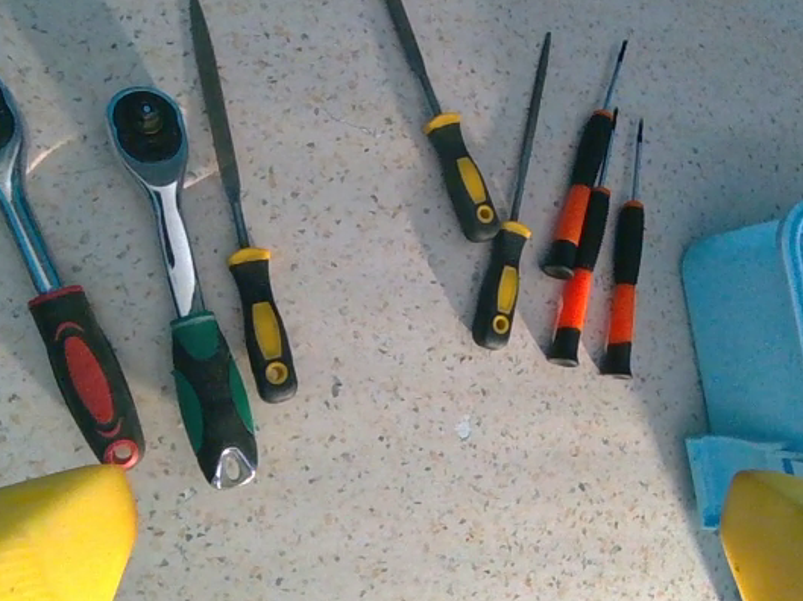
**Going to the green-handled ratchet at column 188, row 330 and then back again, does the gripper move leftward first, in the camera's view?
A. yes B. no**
A

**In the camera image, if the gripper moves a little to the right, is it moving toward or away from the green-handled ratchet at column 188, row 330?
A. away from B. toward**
A

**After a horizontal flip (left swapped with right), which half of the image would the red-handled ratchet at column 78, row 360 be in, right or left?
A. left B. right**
B

